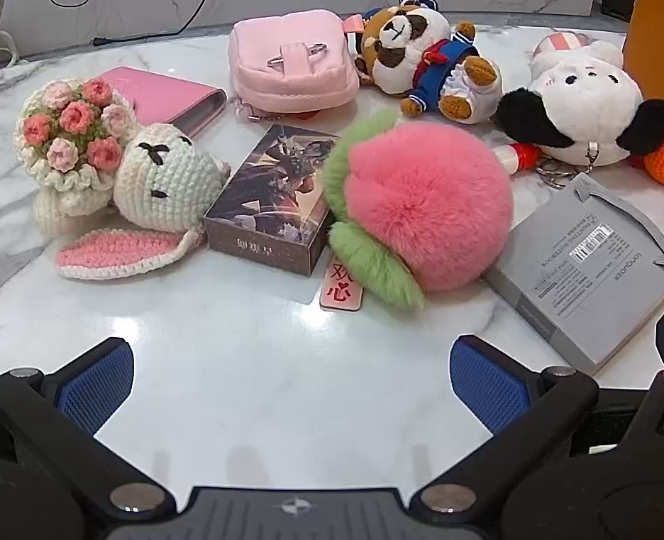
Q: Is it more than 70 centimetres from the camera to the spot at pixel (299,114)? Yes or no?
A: no
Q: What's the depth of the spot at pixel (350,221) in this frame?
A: about 25.0 centimetres
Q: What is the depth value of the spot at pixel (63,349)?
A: about 23.6 centimetres
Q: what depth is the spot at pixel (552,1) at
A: about 142.4 centimetres
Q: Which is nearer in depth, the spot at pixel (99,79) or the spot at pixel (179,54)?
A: the spot at pixel (99,79)
